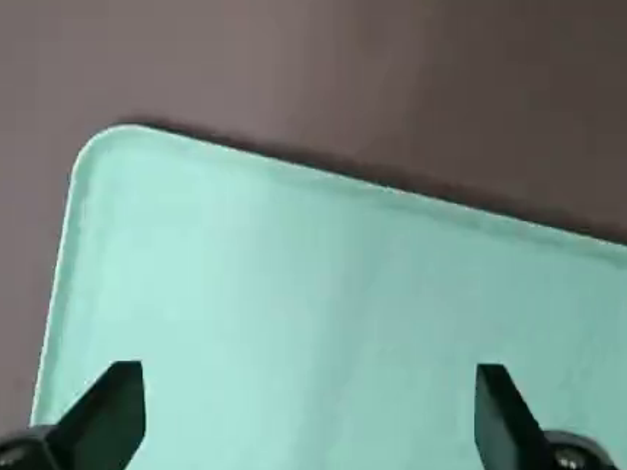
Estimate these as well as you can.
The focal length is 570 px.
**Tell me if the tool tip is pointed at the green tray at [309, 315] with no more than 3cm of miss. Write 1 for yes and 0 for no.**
0

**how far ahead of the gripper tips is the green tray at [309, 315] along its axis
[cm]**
approx. 16.3cm

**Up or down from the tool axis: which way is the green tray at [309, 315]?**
down

